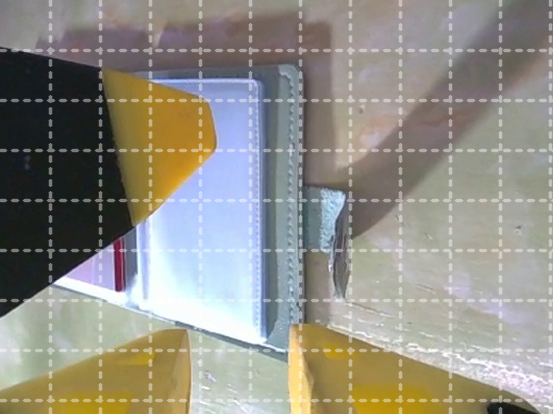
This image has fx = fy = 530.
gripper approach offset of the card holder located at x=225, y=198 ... 10 cm
